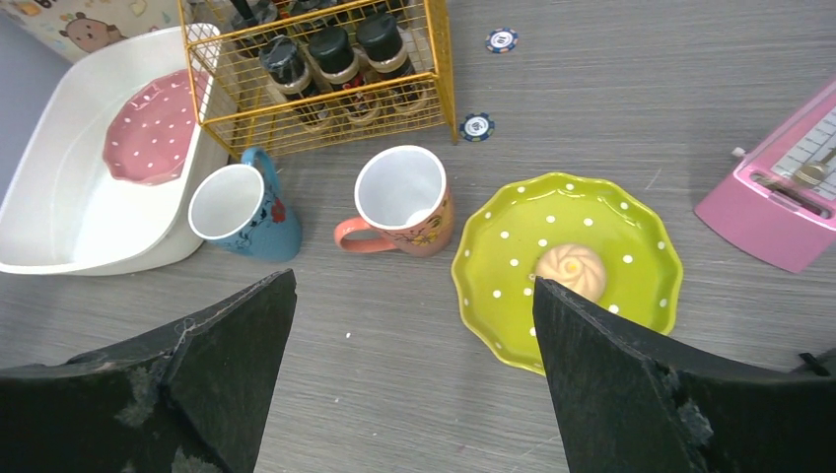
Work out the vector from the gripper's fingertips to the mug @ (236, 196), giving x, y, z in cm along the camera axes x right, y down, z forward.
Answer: (-18.7, -5.9, 28.9)
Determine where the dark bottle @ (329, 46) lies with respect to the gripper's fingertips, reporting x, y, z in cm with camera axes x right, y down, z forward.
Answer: (-8.3, -19.8, 25.1)
